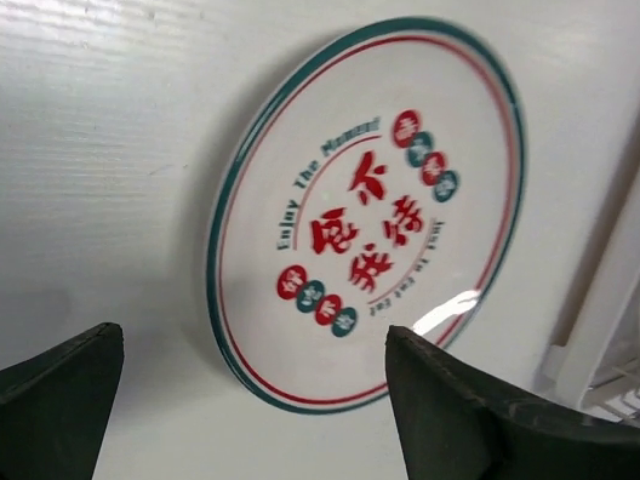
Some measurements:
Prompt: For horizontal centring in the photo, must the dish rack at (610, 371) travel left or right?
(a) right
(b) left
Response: (b)

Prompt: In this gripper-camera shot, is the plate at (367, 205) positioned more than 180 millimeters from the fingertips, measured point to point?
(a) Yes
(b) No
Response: (b)

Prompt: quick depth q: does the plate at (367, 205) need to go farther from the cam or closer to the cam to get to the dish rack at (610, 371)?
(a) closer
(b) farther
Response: (b)

